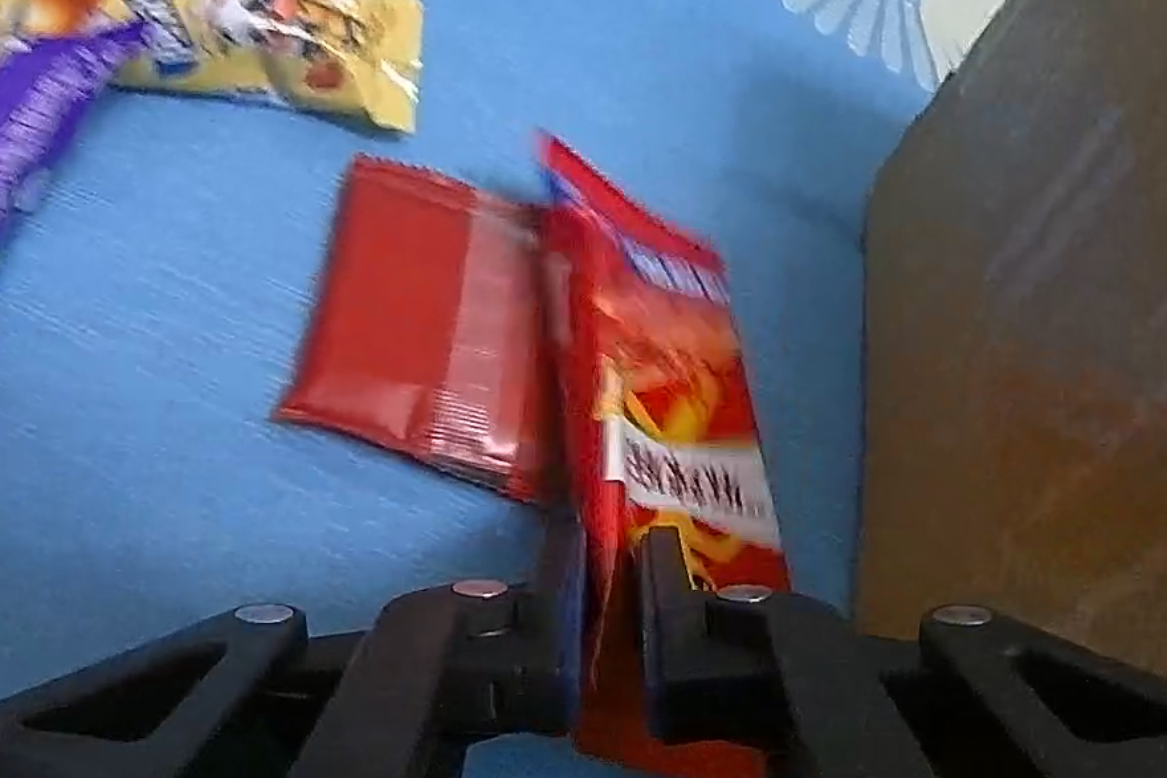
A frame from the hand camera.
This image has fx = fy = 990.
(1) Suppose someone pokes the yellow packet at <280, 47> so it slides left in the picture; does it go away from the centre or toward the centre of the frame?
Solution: Away from the centre
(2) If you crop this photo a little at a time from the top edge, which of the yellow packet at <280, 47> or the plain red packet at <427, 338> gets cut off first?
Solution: The yellow packet
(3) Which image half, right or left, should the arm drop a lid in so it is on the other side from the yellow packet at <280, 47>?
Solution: Right
